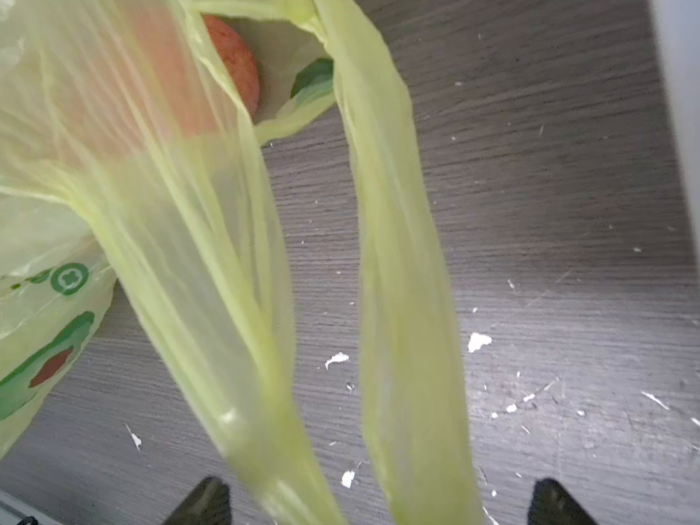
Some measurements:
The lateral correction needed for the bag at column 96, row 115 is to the left.
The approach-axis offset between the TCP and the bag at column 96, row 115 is 45 mm.
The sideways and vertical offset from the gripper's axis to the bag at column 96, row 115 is 72 mm to the left and 68 mm up.
